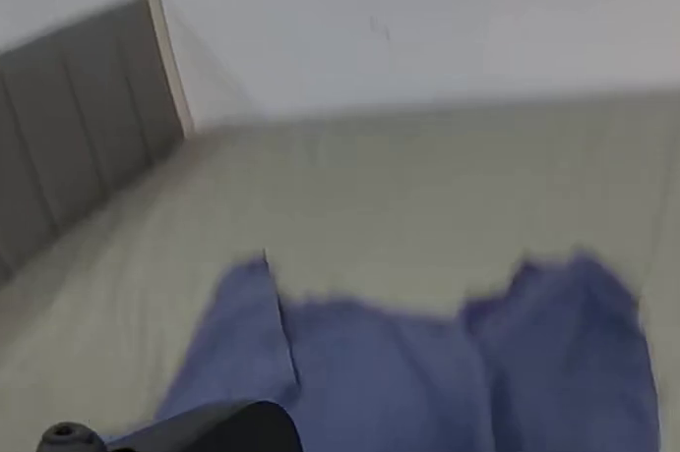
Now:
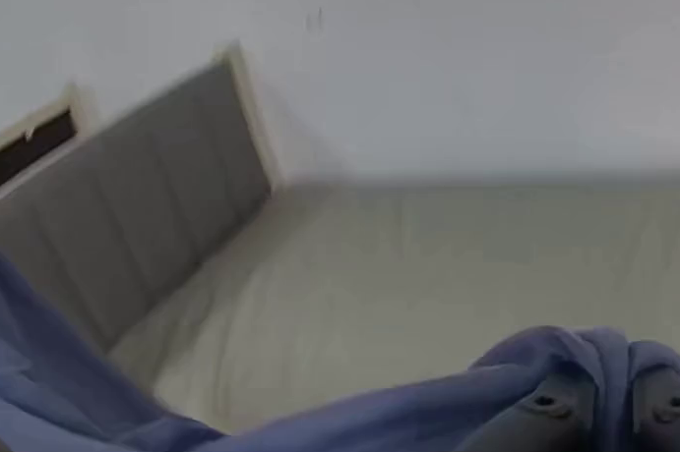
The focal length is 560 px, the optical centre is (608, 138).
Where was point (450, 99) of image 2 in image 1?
[368, 28]
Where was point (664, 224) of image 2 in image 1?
[586, 132]
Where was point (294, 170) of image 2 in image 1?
[207, 114]
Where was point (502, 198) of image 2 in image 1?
[420, 122]
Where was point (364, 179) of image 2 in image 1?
[278, 119]
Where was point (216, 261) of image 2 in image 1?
[123, 196]
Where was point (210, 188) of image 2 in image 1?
[121, 124]
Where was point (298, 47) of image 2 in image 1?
out of view
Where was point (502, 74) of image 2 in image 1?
out of view
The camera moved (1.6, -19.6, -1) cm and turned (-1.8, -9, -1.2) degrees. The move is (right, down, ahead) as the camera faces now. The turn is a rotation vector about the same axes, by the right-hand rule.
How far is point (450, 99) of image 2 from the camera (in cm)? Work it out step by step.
In image 1: (368, 28)
Lens distortion: too large to triangulate
Depth ≈ 119.7 cm
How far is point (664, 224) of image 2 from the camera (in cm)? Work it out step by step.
In image 1: (586, 132)
Lens distortion: small
Corrected for the turn = (586, 132) rotated by (1.8, 9, 1.2) degrees = (675, 115)
Disparity in y = 115 − 224 = -109 px
Pixels from centre = 115 − 138 = -23 px
Depth = (focal length × move down − pixels from centre × move ahead) ÷ disparity = (560 × (-19.6) − (-23) × (-1)) ÷ (-109) = (-10976 − 23) ÷ (-109) = -10999 ÷ (-109) = 100.9 cm
